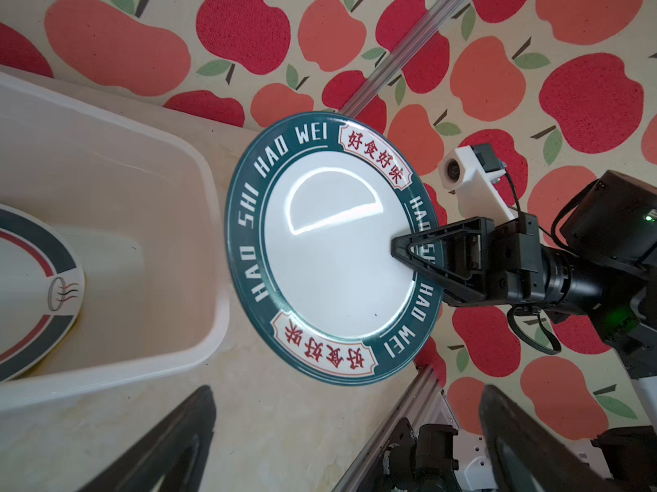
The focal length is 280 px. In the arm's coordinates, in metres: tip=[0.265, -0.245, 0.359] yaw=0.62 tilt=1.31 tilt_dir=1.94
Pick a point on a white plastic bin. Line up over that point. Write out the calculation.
White plastic bin: at (105, 176)
Where the gripper would land: (114, 477)
Gap right in the picture ≈ -0.143 m
Gap up in the picture ≈ 0.232 m
Picture right, in the arm's axes = (cos(yaw), sin(yaw)) = (cos(0.62), sin(0.62)) = (0.814, 0.581)
Picture up, in the arm's axes = (-sin(yaw), cos(yaw)) = (-0.581, 0.814)
Move = gap right · picture right + gap up · picture up = -0.143 · (0.814, 0.581) + 0.232 · (-0.581, 0.814) = (-0.251, 0.106) m
Target = tip + move = (0.265, -0.245) + (-0.251, 0.106) = (0.014, -0.139) m
Distance to move = √((-0.251)² + 0.106²) = 0.272 m
Already lined up (within 0.02 m)? 0.272 ≥ 0.02, so no
